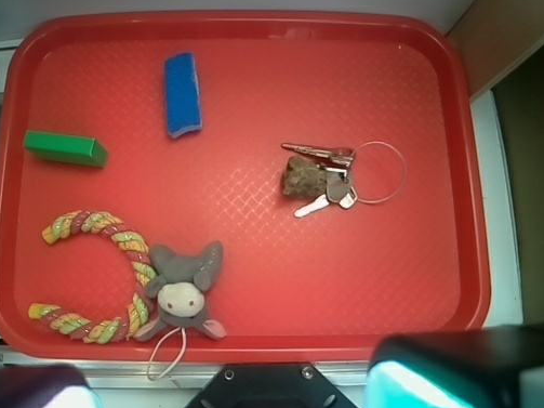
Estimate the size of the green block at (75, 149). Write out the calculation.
True size ~ 6.5 cm
Endpoints: (24, 143), (106, 153)
Size in pixels = sqrt((106 - 24)**2 + (153 - 143)**2) = 83 px
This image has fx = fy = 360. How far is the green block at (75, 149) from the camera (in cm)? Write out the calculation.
Distance = focal length * true size / size in pixels = 360 * 6.5 / 83 = 28.2 cm
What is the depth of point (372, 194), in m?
0.297
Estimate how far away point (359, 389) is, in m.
0.279
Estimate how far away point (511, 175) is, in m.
0.301
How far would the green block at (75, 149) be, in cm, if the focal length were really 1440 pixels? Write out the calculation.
Distance = focal length * true size / size in pixels = 1440 * 6.5 / 83 = 112.8 cm
